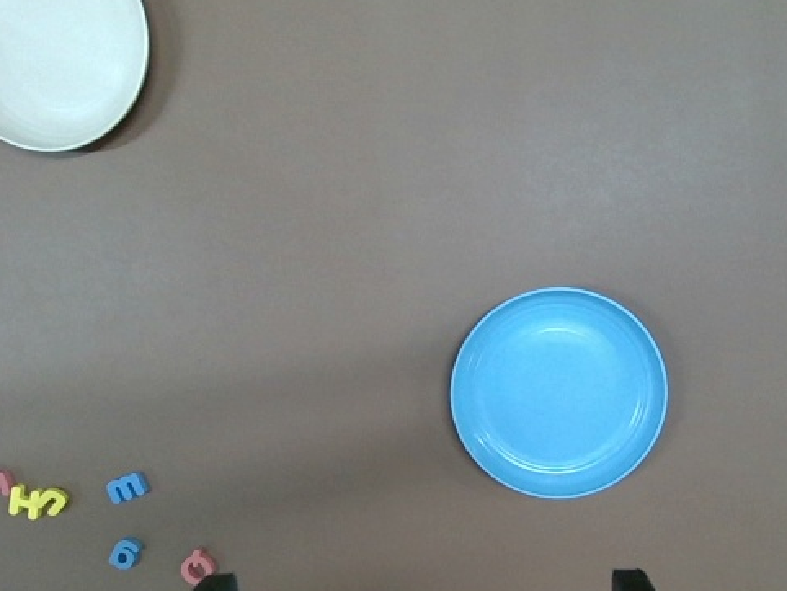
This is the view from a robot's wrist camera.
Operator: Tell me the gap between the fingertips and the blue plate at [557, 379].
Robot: About 44.3 centimetres.
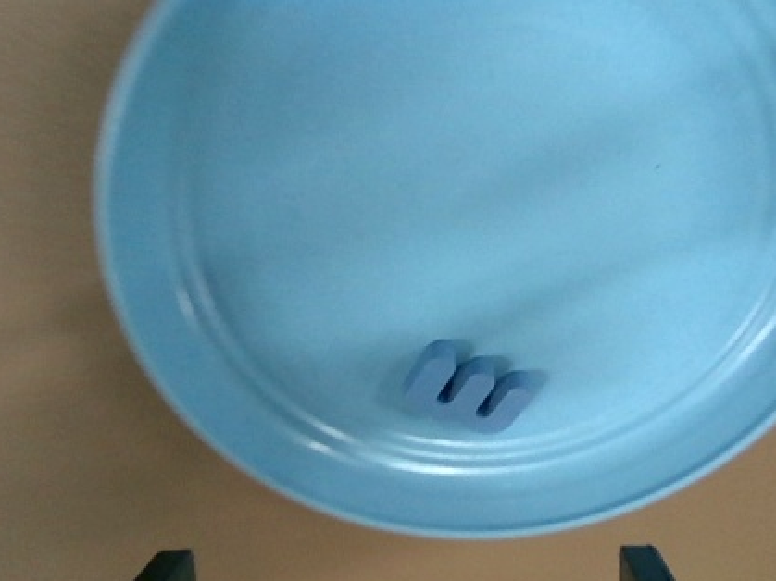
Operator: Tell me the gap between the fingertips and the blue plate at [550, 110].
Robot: About 11.4 centimetres.
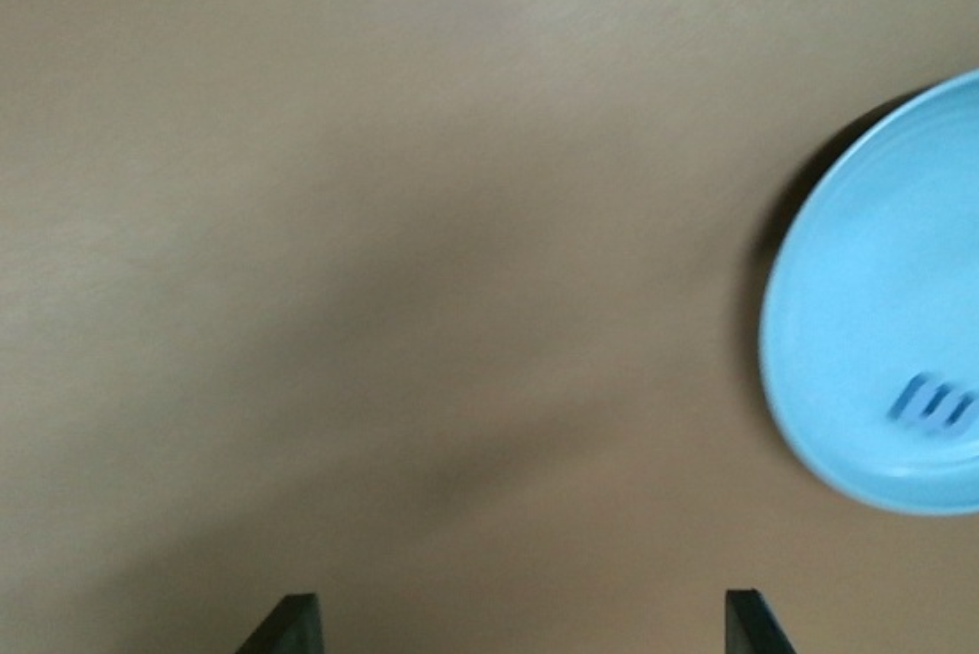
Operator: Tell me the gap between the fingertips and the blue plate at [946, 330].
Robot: About 24.3 centimetres.
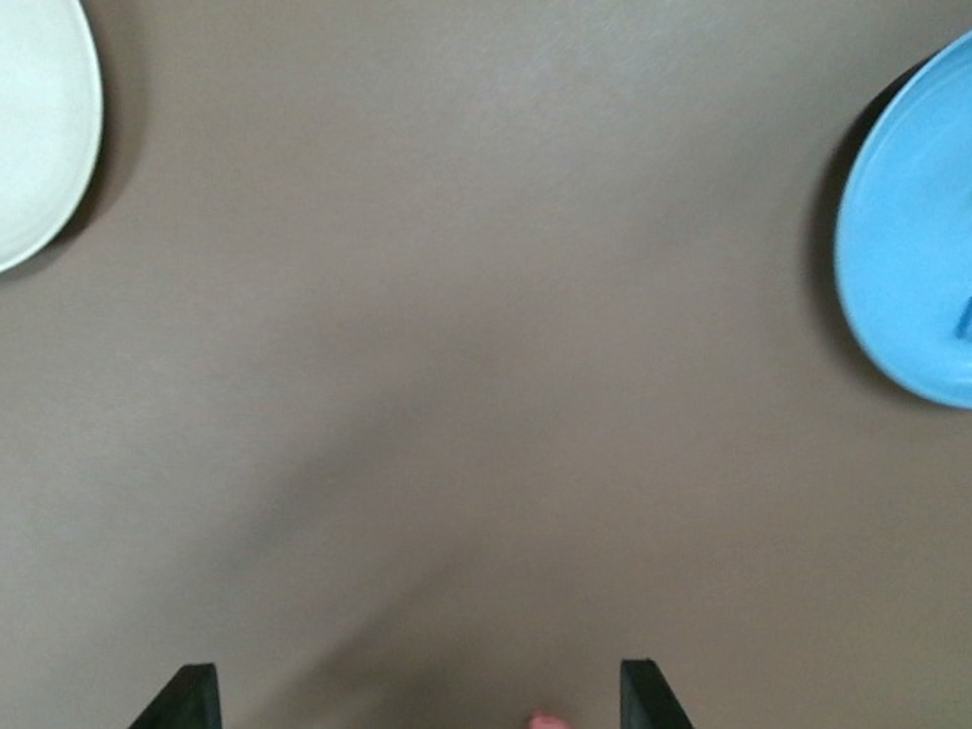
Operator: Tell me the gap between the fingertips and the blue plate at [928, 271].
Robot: About 36.0 centimetres.
